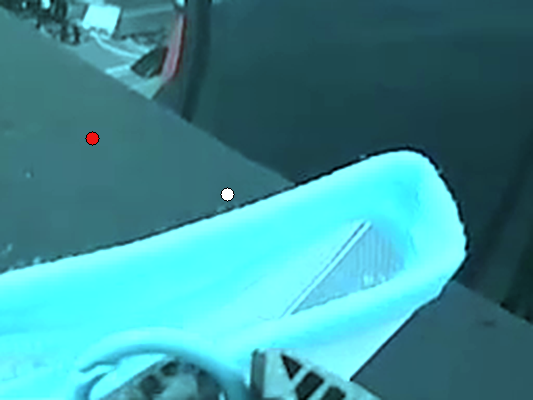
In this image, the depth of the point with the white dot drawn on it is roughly 55.7 cm.
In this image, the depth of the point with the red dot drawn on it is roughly 57.7 cm.
